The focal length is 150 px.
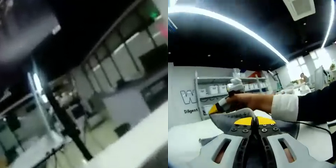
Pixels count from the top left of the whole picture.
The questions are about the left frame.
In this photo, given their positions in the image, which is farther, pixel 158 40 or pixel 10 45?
pixel 158 40

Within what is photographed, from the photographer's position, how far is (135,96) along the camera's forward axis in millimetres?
2070

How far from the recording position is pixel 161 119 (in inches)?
20.66

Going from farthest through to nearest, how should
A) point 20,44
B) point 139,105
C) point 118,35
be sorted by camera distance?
point 118,35 > point 139,105 > point 20,44

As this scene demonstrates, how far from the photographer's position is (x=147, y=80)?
206.6cm

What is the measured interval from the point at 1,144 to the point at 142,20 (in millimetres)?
5294

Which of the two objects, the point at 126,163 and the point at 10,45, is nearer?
the point at 126,163

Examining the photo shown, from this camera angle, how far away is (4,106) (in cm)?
430.8

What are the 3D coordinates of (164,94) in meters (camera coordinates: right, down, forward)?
(1.200, 0.143, 2.092)

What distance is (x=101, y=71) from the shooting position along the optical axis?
17.502 ft

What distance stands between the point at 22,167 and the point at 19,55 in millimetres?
392

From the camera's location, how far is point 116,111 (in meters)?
2.597

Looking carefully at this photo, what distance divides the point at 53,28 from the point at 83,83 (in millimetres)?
4821

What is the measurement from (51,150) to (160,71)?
7.066 ft

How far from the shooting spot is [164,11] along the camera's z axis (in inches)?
83.54

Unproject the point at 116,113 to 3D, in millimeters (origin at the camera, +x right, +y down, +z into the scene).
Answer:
(573, 528, 2612)

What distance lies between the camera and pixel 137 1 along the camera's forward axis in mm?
3093

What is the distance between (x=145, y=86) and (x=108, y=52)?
296.5cm

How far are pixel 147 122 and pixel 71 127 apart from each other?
331mm

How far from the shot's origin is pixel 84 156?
25.74 inches

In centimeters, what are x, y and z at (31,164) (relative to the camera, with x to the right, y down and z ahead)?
(-19.4, 25.2, 44.7)

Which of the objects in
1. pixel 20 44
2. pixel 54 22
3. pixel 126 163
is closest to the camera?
pixel 126 163

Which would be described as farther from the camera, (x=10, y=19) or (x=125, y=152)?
(x=10, y=19)
